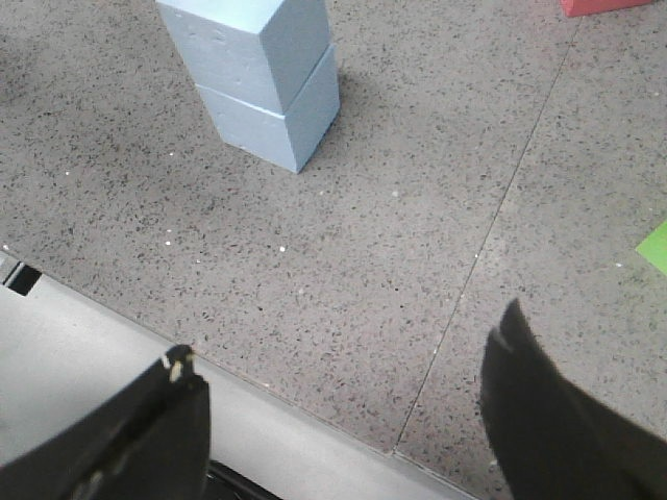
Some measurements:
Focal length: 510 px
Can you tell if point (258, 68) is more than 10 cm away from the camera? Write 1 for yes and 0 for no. 1
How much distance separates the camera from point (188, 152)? Roughly 35.3 cm
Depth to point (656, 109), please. Roughly 33.6 cm
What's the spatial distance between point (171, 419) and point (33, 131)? Roughly 34.9 cm
